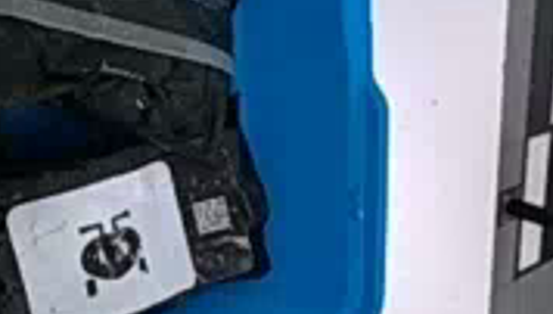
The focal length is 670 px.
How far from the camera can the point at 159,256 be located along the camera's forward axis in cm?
28.6

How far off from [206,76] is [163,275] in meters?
0.084

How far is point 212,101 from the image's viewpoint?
0.274 metres

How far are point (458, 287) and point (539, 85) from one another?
142.6cm

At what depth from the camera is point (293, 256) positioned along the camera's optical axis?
0.330 meters

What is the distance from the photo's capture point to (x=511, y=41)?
1.624 metres

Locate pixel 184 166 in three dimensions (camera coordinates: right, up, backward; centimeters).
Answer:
(-3.6, -0.4, -28.9)

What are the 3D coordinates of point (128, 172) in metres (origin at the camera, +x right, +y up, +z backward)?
(-0.056, -0.006, -0.275)

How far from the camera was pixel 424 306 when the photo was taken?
448mm

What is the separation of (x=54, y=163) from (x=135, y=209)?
34mm

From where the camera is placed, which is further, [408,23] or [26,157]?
[408,23]

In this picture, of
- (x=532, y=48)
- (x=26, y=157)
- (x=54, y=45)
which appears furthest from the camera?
(x=532, y=48)

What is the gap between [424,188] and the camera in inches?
16.56

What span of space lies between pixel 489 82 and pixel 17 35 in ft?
1.003

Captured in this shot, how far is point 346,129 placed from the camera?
287 mm

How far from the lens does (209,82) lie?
271 mm

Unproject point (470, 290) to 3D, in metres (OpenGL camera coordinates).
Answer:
(0.143, -0.099, -0.478)

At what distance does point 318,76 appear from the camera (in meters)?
0.290

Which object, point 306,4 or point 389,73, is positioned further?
point 389,73

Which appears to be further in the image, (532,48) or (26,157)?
(532,48)

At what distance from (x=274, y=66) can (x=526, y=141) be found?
63.32 inches

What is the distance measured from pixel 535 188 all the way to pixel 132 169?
176.5 centimetres

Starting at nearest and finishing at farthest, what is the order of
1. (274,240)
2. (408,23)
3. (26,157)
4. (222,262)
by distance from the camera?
(26,157) < (222,262) < (274,240) < (408,23)
